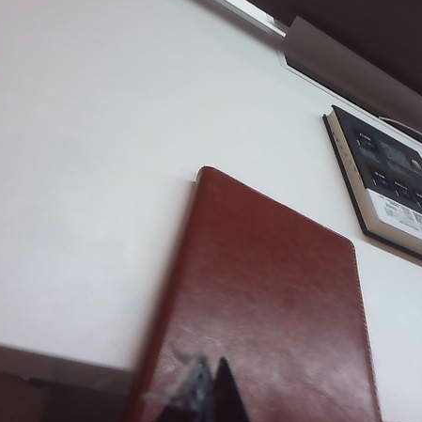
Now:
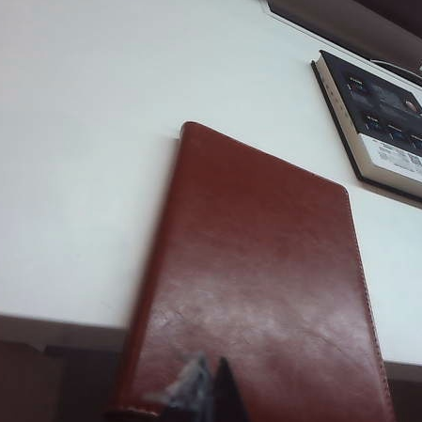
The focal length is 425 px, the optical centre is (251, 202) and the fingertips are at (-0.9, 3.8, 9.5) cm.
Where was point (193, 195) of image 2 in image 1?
[206, 240]
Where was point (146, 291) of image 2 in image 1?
[155, 335]
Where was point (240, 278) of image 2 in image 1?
[247, 327]
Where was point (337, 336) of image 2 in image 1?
[339, 394]
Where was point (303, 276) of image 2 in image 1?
[308, 330]
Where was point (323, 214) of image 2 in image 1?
[331, 268]
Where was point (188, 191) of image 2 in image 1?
[202, 235]
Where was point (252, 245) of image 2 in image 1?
[260, 294]
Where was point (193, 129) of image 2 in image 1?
[209, 173]
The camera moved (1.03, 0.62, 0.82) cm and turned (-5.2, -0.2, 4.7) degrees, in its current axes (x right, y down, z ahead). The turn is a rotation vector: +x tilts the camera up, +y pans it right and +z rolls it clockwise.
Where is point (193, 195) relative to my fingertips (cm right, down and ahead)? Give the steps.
Same point in image 1: (206, 240)
Lens distortion: small, but the shift is too small to rely on once the turn is undone
Depth ≈ 27.2 cm
Right of the camera = (x - centre x) × depth / focal length = (193 - 251) × 27.2 / 425 = -3.7 cm
Down from the camera = (y - centre y) × depth / focal length = (195 - 202) × 27.2 / 425 = -0.4 cm
From the fingertips = (right, down, depth) - fingertips = (-3.7, -0.4, 27.2) - (-0.9, 3.8, 9.5) = (-2.8, -4.2, 17.7) cm
Between the fingers? no
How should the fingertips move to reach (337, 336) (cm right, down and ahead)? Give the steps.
Same point in image 1: (339, 394)
Lens distortion: small
With the camera's turn undone = (339, 394) rotated by (5.2, 0.2, -4.7) degrees = (351, 342)
Shift in x = 351 - 337 = 14 px
Pixels from centre = 351 - 251 = 100 px
Depth = (focal length × move right - pixels from centre × move ahead) / shift = (425 × 1.03 - 100 × 0.82) / 14 = (437.75 - 82) / 14 = 355.75 / 14 = 25.4 cm
Right of the camera = (x - centre x) × depth / focal length = (337 - 251) × 25.4 / 425 = 5.1 cm
Down from the camera = (y - centre y) × depth / focal length = (336 - 202) × 25.4 / 425 = 8.0 cm
From the fingertips = (right, down, depth) - fingertips = (5.1, 8.0, 25.4) - (-0.9, 3.8, 9.5) = (6.0, 4.2, 15.9) cm
Between the fingers? no
